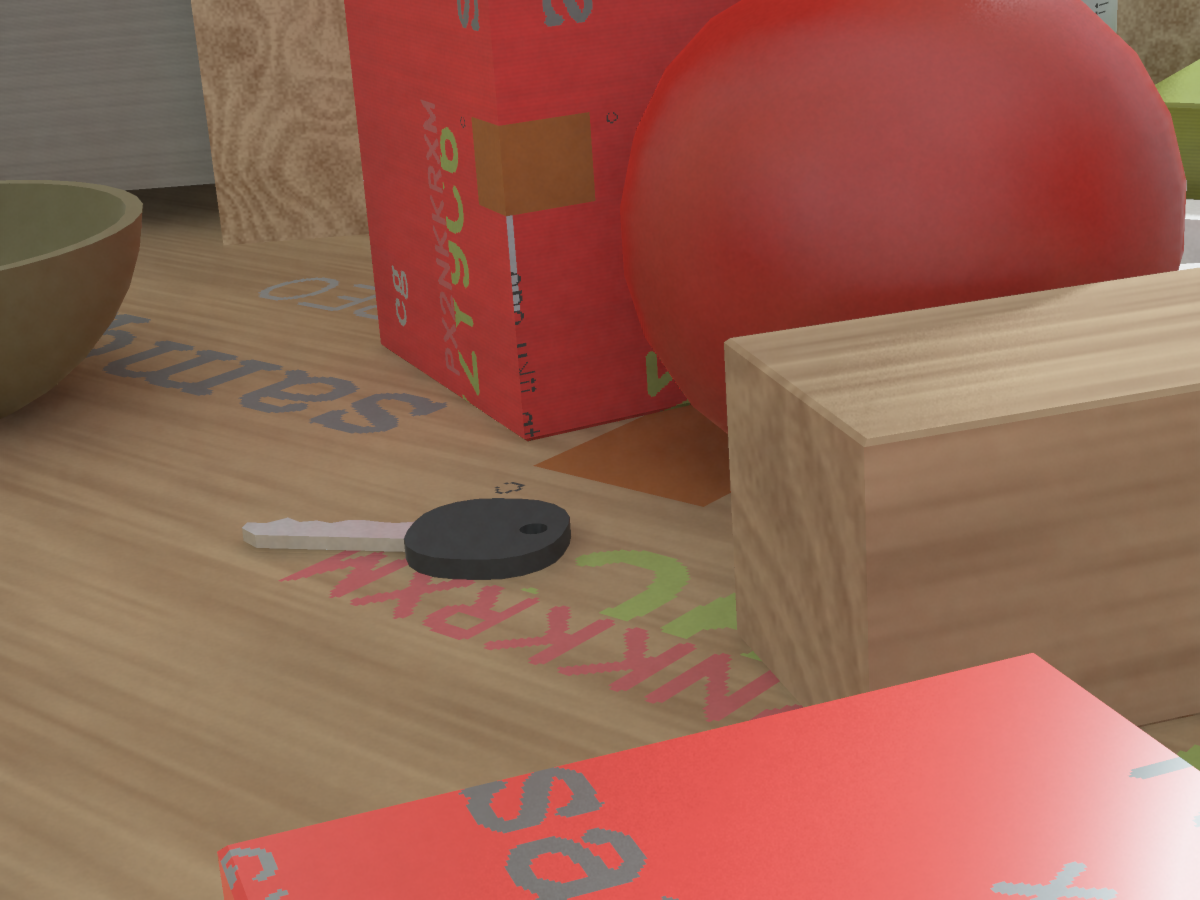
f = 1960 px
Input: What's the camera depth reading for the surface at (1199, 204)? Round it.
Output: 36 cm, roughly.
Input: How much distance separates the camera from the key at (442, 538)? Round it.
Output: 27 cm, roughly.
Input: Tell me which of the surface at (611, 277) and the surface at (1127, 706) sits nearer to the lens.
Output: Pretty sure it's the surface at (1127, 706).
